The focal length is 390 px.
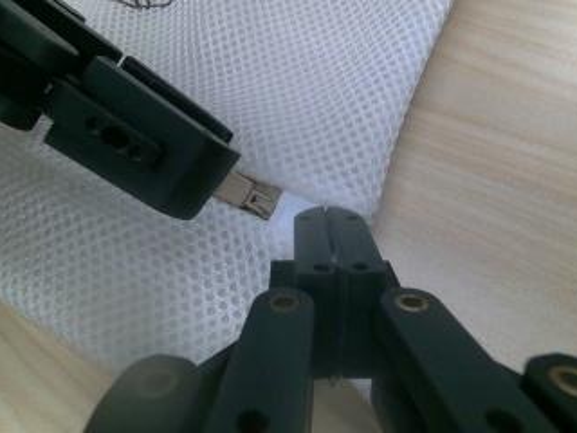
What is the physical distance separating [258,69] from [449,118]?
75 mm

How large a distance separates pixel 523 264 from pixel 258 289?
3.08 inches

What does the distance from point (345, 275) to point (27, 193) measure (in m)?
0.125

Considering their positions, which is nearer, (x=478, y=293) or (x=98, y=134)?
(x=98, y=134)

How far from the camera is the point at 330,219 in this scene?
0.320 feet

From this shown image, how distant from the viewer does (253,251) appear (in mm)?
106

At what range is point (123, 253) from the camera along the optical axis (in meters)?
0.127

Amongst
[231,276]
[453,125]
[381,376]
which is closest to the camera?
[381,376]

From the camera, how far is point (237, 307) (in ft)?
0.325

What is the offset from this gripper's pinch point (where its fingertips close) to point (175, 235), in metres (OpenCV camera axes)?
(-0.046, 0.000, 0.015)

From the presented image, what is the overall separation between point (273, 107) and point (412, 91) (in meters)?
0.051

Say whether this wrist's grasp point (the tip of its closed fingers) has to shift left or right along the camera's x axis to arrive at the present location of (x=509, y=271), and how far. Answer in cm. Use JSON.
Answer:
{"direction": "right", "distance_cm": 5.5}

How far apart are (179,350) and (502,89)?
0.448ft

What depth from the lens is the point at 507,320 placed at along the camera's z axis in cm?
10.8

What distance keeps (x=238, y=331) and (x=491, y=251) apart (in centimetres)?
7.8

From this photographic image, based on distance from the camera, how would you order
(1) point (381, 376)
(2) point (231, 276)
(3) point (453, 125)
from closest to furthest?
1. (1) point (381, 376)
2. (2) point (231, 276)
3. (3) point (453, 125)

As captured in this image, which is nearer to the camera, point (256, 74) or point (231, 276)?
point (231, 276)

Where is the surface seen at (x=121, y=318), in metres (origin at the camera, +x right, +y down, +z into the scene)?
(-0.045, 0.027, 0.106)

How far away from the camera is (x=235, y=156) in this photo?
4.18 inches

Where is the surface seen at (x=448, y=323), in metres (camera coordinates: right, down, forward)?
(0.025, 0.017, 0.062)

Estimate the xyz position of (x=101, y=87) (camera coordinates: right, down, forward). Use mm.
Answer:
(-43, -30, 91)

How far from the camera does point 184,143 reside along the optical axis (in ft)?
0.319

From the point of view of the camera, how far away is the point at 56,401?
0.117 metres

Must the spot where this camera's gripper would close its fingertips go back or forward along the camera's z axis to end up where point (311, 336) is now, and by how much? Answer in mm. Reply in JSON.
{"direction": "back", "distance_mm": 52}

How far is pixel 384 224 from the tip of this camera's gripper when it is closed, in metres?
0.025

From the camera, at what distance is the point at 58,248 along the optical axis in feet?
0.429
